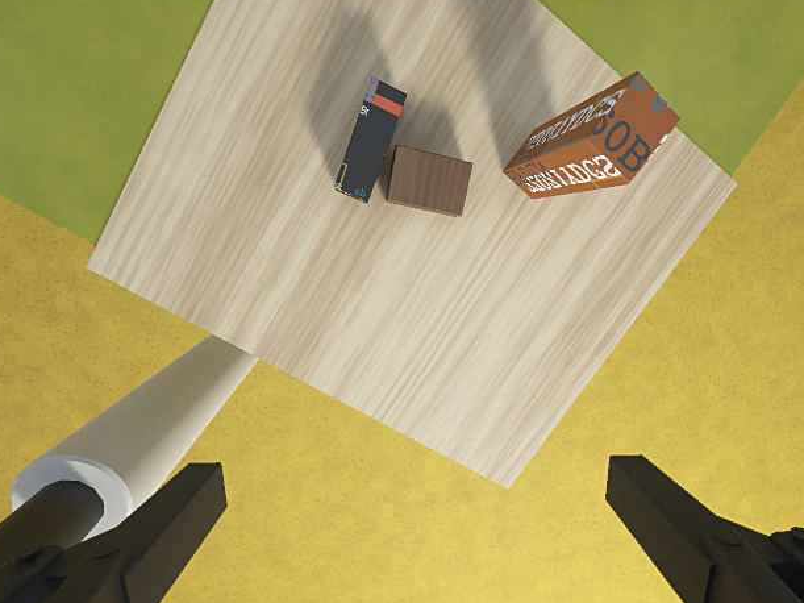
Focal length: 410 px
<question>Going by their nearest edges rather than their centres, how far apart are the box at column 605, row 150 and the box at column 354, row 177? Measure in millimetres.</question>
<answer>approximately 88 millimetres</answer>
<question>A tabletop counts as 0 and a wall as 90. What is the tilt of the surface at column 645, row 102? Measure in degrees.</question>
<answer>approximately 0 deg</answer>
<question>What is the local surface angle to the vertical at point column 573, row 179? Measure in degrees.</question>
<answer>approximately 0 deg</answer>
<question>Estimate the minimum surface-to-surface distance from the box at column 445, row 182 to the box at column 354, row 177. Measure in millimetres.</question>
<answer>approximately 4 millimetres</answer>
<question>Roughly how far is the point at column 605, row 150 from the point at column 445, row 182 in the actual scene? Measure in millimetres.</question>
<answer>approximately 118 millimetres</answer>
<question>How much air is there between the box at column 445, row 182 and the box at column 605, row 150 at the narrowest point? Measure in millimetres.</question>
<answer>approximately 29 millimetres</answer>
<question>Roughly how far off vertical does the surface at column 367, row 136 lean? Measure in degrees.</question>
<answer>approximately 90 deg</answer>
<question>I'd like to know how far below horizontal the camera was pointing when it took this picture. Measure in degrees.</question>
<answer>approximately 79 deg</answer>
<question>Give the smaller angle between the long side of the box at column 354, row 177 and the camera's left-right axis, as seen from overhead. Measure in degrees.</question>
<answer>approximately 68 deg</answer>
